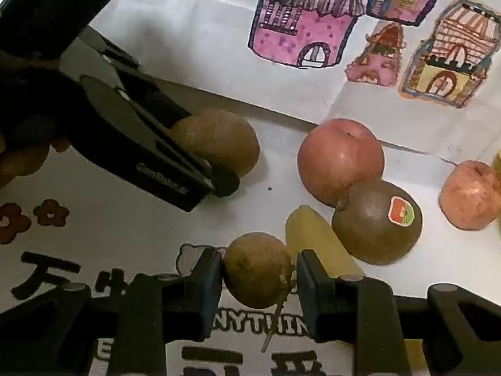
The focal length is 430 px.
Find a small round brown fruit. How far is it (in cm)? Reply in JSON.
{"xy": [258, 270], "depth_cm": 13.4}
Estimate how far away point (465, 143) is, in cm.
39.4
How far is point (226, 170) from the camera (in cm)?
28.3
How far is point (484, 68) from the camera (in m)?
0.345
